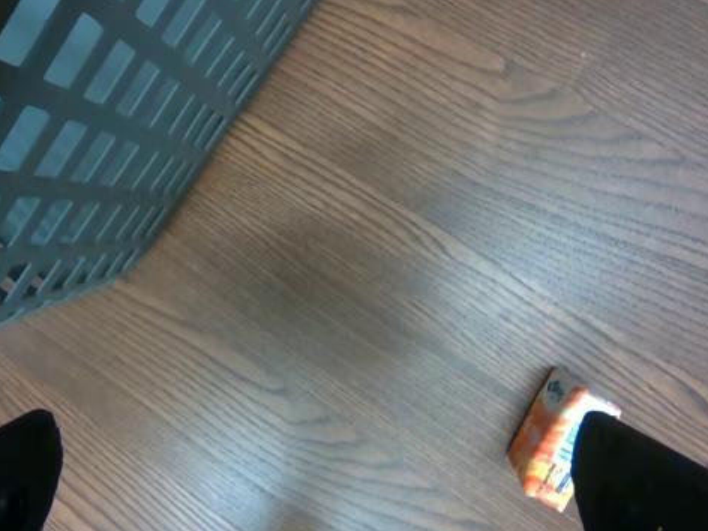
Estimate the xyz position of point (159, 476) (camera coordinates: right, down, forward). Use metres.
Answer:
(-0.157, 0.171, 0.379)

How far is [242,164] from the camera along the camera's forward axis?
0.365 meters

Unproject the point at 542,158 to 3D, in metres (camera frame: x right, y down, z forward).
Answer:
(0.129, -0.074, 0.350)

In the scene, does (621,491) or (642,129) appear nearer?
(621,491)

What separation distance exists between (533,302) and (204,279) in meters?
0.242

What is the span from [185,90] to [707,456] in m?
0.405

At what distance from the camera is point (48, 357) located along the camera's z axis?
383 millimetres

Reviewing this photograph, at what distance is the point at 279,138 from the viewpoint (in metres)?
0.363

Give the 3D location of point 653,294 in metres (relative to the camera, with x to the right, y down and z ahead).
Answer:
(0.201, 0.020, 0.347)

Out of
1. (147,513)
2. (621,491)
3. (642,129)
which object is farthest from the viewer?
(147,513)

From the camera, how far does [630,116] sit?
34.4cm

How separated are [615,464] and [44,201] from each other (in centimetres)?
21.4

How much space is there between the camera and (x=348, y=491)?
14.47 inches

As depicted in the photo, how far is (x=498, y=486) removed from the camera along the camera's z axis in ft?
1.178

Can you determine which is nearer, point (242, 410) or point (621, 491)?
point (621, 491)

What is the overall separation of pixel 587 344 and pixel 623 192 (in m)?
0.106

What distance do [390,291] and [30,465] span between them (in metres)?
0.292

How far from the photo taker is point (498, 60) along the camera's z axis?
350 mm

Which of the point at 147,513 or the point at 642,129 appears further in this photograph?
the point at 147,513

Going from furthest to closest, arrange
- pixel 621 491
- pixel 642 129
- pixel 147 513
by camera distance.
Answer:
pixel 147 513 > pixel 642 129 > pixel 621 491

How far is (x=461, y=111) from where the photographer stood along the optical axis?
13.89 inches

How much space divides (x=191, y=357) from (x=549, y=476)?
262mm

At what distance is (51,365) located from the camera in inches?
15.08
